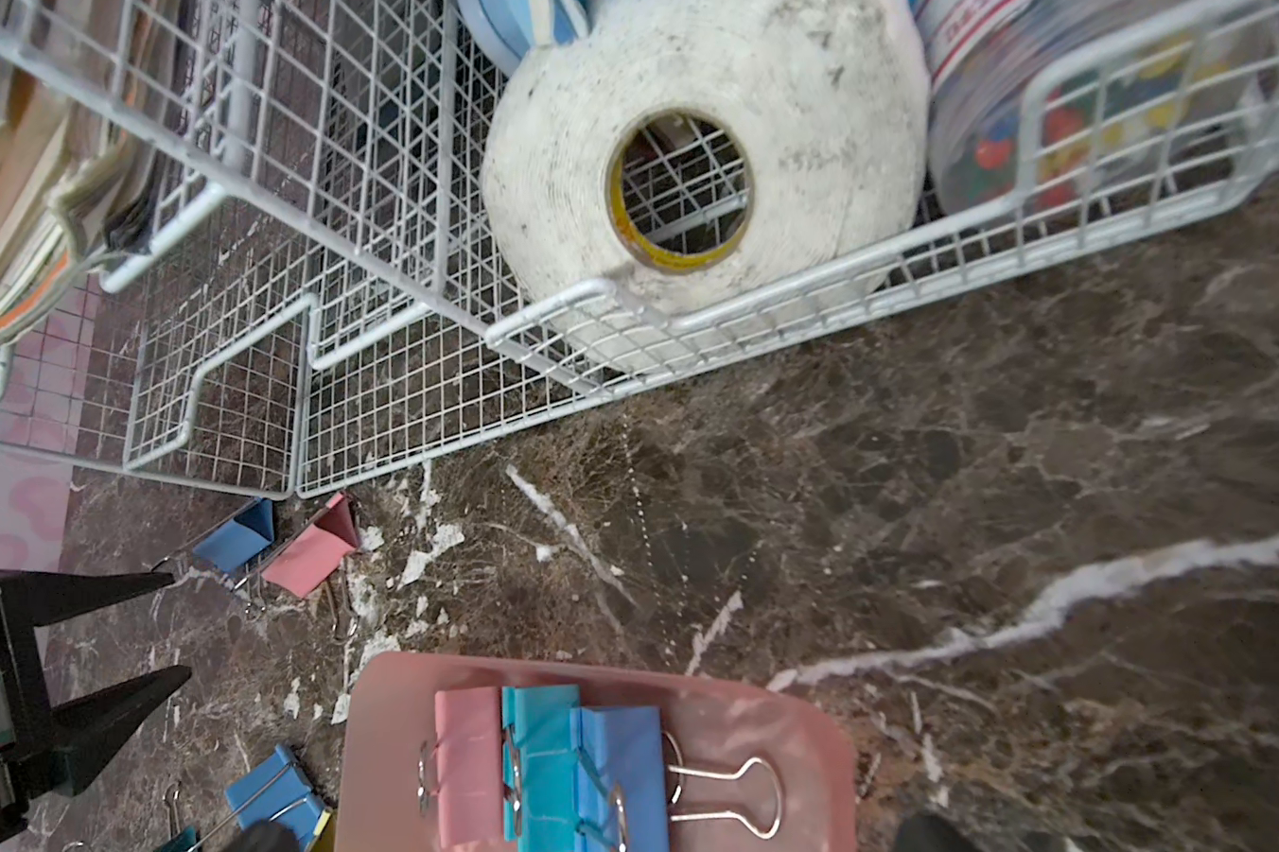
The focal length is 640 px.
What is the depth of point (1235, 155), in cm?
13.5
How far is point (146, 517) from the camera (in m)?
0.50
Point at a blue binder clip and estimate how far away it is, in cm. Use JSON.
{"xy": [534, 707], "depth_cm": 21.8}
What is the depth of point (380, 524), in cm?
32.4
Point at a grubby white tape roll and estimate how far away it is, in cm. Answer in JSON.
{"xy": [786, 37], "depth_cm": 14.4}
